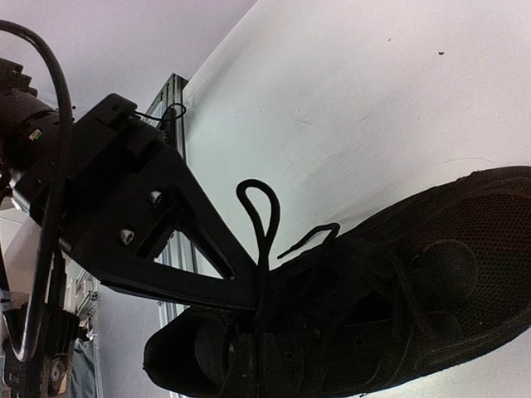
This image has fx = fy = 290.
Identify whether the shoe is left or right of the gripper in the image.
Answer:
With respect to the fingers, the shoe is located on the right.
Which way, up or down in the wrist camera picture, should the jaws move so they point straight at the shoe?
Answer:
Going by the hand-eye camera, the hand must shift toward the shoe up.
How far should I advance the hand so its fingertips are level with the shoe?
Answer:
Along the tool axis, the shoe sits beyond the tool tip by 0.9 cm.
